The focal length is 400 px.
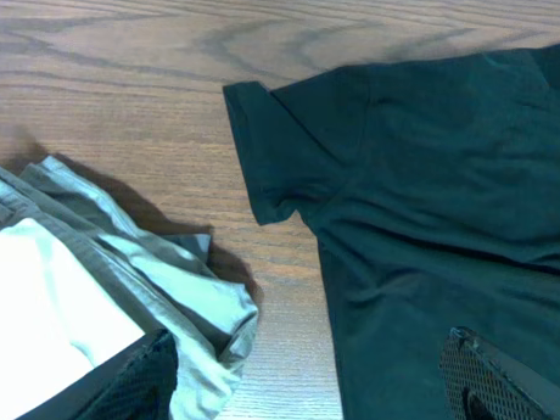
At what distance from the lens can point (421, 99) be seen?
1.364 ft

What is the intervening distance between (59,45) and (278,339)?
37.8 cm

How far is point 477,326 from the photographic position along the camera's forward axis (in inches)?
14.55

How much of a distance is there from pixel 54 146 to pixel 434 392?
437mm

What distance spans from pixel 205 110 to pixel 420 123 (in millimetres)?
227

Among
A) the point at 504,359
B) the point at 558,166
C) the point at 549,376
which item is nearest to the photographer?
the point at 504,359

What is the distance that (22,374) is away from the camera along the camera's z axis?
11.06 inches

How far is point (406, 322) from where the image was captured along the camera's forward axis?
37.0cm

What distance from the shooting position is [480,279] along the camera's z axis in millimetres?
378

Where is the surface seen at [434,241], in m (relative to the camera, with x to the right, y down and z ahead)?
(0.155, 0.032, 0.387)

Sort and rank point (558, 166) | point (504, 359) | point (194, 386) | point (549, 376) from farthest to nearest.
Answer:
point (558, 166), point (549, 376), point (194, 386), point (504, 359)

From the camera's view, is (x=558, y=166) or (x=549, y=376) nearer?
(x=549, y=376)

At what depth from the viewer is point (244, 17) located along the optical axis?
436 mm

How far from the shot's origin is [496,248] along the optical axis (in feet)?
1.258

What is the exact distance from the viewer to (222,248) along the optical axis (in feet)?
1.275

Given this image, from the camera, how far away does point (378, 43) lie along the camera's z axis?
1.410ft

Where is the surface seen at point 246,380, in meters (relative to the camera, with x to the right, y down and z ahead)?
(-0.030, 0.157, 0.366)

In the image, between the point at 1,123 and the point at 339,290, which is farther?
the point at 1,123

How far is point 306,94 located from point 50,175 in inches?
10.16

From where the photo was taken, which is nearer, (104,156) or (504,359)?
(504,359)

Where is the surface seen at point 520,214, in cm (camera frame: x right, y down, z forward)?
(25.0, 0.5, 39.0)

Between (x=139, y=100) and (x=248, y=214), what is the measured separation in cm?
16.6

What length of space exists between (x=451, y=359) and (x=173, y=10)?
0.459m
